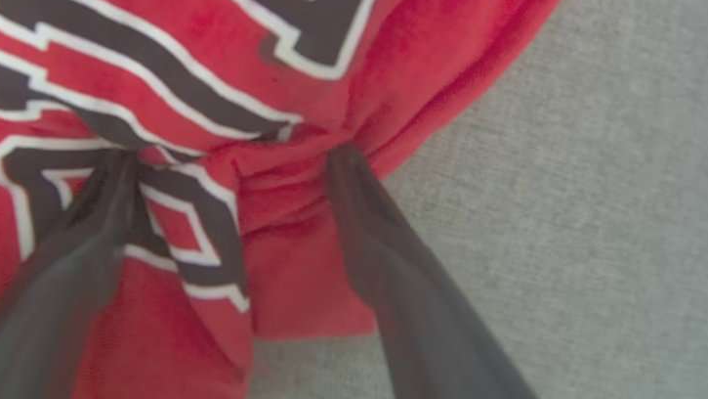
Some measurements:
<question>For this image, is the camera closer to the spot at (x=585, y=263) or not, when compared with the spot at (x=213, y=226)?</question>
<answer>No</answer>
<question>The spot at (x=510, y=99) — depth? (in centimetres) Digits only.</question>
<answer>10</answer>
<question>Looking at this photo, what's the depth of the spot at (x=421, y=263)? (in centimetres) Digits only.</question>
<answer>8</answer>
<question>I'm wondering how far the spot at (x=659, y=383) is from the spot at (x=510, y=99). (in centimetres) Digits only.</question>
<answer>9</answer>
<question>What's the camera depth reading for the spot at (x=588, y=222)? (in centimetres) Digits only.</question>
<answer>12</answer>
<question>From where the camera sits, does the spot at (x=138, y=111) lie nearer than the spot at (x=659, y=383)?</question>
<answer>Yes</answer>
